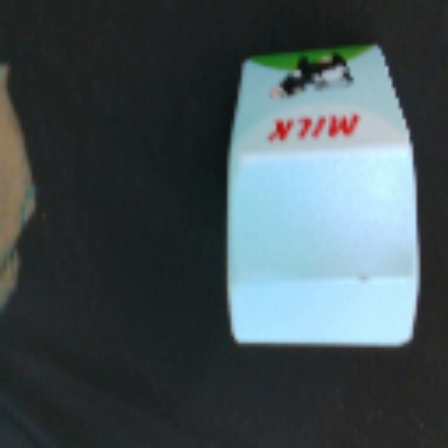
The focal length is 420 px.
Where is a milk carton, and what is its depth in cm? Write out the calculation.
Position in the image: (323, 194)
Edges: (229, 196), (414, 196)
Size in pixels = 414 - 229 = 185 px
Real size ≈ 5.0 cm
Depth = focal length * real size / size in pixels = 420 * 5.0 / 185 = 11.4 cm
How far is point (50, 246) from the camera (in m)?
0.176
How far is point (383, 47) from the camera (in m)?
0.156
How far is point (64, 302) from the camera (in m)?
0.188
